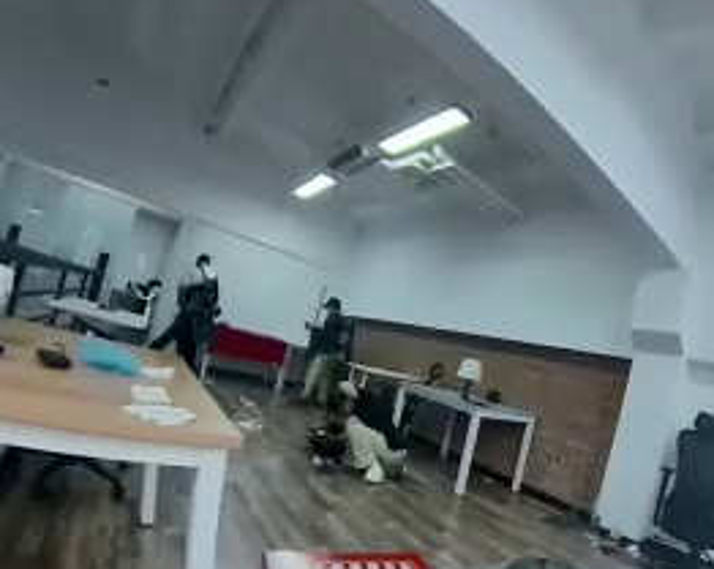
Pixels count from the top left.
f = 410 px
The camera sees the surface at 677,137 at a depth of 2.21 metres.
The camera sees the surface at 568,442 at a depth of 2.99 metres.
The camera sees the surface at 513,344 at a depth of 3.91 metres.
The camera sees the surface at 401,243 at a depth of 6.27 metres.
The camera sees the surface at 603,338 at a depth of 2.93 metres.
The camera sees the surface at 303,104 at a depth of 5.04 metres.
